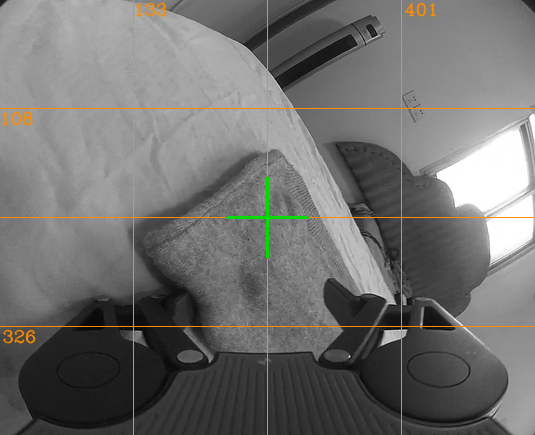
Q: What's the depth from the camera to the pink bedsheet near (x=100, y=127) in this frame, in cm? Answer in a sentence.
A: The camera is separated from the pink bedsheet near (x=100, y=127) by 12.4 cm.
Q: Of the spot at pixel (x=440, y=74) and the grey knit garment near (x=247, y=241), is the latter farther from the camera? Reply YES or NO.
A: NO
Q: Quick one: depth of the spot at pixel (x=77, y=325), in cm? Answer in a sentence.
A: The spot at pixel (x=77, y=325) sits 6.5 cm from the camera.
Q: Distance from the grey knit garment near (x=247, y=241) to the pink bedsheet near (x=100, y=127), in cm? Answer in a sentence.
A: The distance from the pink bedsheet near (x=100, y=127) to the grey knit garment near (x=247, y=241) is 13.4 cm.
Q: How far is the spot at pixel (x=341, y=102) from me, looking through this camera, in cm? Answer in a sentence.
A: The spot at pixel (x=341, y=102) lies at roughly 120.0 cm from the camera.
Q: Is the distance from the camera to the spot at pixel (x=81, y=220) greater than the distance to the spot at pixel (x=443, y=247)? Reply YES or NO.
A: NO
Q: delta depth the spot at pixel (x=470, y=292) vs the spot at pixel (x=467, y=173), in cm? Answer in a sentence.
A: Compared with the spot at pixel (x=467, y=173), the spot at pixel (x=470, y=292) is farther from the lens by 26.4 cm.
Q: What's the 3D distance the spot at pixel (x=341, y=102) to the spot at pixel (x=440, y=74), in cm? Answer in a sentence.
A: As the crow flies, the spot at pixel (x=341, y=102) to the spot at pixel (x=440, y=74) is 65.8 cm.
